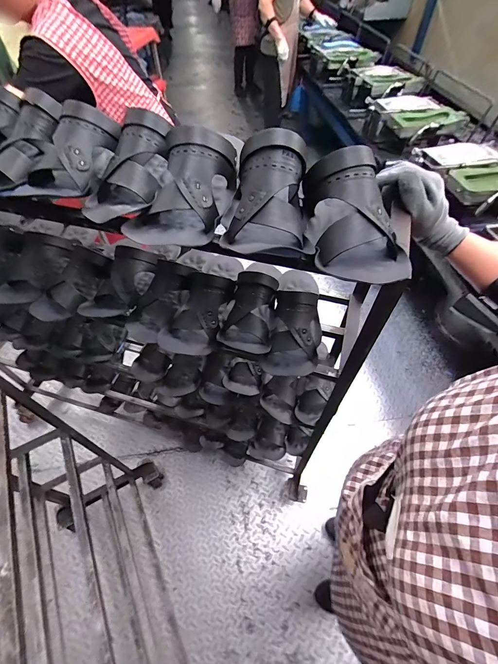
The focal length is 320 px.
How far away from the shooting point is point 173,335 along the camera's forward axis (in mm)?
630

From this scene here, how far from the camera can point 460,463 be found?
26.2 centimetres

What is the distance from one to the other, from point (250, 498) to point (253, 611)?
1.164 ft

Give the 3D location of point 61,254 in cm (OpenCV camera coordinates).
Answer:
(-45.1, -18.5, 76.1)

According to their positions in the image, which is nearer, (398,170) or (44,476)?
(398,170)

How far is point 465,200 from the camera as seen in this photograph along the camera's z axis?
51.22 inches

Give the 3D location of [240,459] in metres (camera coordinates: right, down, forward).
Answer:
(-0.036, 0.503, 1.251)

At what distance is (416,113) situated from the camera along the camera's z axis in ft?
6.027

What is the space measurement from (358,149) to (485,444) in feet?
1.070

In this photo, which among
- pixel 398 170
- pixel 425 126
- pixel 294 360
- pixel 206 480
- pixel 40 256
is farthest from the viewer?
pixel 425 126

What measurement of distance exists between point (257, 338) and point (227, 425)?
562 mm

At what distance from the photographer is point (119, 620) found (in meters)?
1.089

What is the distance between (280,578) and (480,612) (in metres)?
1.222

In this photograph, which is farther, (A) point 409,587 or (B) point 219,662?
(B) point 219,662

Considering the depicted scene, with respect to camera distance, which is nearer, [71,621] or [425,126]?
[71,621]

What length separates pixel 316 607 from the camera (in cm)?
112.8

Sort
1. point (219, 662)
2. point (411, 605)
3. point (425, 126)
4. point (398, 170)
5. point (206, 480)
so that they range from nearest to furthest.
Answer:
point (411, 605) → point (398, 170) → point (219, 662) → point (206, 480) → point (425, 126)

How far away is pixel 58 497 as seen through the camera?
108.1 cm

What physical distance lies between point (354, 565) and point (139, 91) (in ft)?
4.852

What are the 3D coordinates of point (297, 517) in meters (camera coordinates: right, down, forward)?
(0.198, 0.762, 1.296)

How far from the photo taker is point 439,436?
0.289 metres

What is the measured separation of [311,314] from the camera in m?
0.614

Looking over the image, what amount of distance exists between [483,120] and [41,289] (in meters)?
2.588
